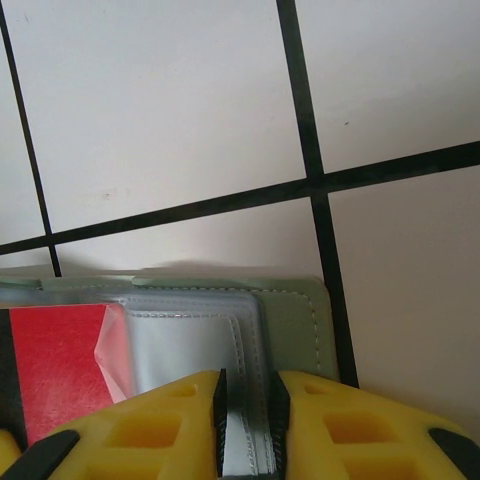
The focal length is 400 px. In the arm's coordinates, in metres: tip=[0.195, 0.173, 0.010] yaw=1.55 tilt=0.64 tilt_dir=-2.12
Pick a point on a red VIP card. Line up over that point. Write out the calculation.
Red VIP card: pixel (34, 375)
Spot straight below the gripper: (257, 386)
Offset right in the image: about -0.064 m
Offset up in the image: about -0.006 m (measured parallel to the ground, though from here the point appears above the landing spot)
Image right, in the arm's axes = (cos(yaw), sin(yaw)) = (cos(1.55), sin(1.55)) = (0.021, 1.000)
Image up, in the arm's axes = (-sin(yaw), cos(yaw)) = (-1.000, 0.021)
Move = offset right * image right + offset up * image up = -0.064 * (0.021, 1.000) + (-0.006) * (-1.000, 0.021) = (0.005, -0.064) m
New position = tip + move = (0.195, 0.173) + (0.005, -0.064) = (0.200, 0.109) m
Length of the move = sqrt(0.005^2 + (-0.064)^2) = 0.064 m
Lined up before moving (within 0.02 m)? 0.064 >= 0.02, so no
